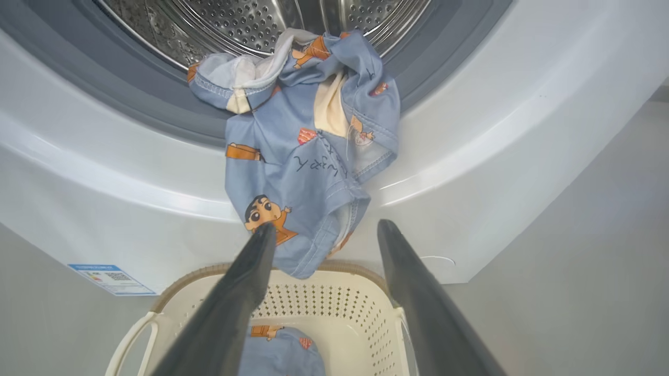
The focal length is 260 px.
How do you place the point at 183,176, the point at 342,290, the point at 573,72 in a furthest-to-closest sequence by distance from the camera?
the point at 342,290, the point at 183,176, the point at 573,72

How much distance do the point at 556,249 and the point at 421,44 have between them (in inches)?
21.28

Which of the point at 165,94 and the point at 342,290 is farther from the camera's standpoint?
the point at 342,290

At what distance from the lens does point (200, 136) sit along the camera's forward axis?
0.21 m

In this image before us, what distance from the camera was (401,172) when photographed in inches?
9.25

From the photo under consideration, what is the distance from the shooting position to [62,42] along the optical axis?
0.16m

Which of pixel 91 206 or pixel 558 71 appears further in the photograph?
pixel 91 206

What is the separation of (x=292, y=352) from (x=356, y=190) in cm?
27.9

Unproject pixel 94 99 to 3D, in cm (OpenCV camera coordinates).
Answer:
(-16.8, -5.9, 17.7)

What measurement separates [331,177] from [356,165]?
0.090 ft

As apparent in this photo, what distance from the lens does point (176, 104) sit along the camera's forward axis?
0.694 feet

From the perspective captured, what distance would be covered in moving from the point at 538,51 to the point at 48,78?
1.053 feet

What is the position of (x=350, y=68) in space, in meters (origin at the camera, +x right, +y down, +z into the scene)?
(0.014, -0.083, 0.189)

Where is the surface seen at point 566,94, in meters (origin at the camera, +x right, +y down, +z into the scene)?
(0.160, -0.060, 0.169)

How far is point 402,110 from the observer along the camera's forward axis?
0.634 ft

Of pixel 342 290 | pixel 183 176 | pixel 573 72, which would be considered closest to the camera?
pixel 573 72

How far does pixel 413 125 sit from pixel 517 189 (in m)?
0.13

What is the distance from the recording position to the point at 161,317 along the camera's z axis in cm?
28.7

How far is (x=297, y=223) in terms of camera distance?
20.6 centimetres

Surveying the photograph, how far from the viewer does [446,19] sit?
0.15 m

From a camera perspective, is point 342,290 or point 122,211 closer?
point 122,211

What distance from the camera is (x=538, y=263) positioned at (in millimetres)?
466

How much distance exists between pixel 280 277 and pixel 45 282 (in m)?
0.46
